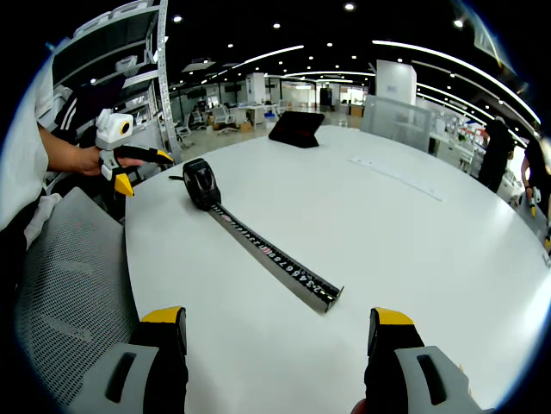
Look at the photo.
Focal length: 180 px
Operator: How much is the distance from pixel <349, 287> to pixel <271, 75>?
A. 676.9 centimetres B. 1305.7 centimetres C. 2518.7 centimetres
Robot: A.
Operator: Out of pixel <271, 75> and pixel <227, 124>, which is closer in?
A. pixel <227, 124> B. pixel <271, 75>
Robot: A.
Operator: How far is pixel <306, 314> from me, looking through this camera?
A. 31.5 centimetres B. 8.5 centimetres C. 16.4 centimetres D. 60.5 centimetres
Robot: C.
Operator: Say which is more distant from the camera: pixel <235, 332> or pixel <349, 287>.
A. pixel <235, 332> B. pixel <349, 287>
Robot: B.
Operator: depth of pixel <374, 143>
A. 70.0 centimetres B. 139.5 centimetres C. 98.8 centimetres D. 197.1 centimetres
Robot: A.
Operator: the depth at pixel <247, 79>?
A. 962.6 centimetres B. 456.1 centimetres
Robot: B.
Operator: Please estimate how far pixel <374, 143> lies from pixel <247, 79>.
A. 586.5 centimetres B. 299.8 centimetres
Robot: A.
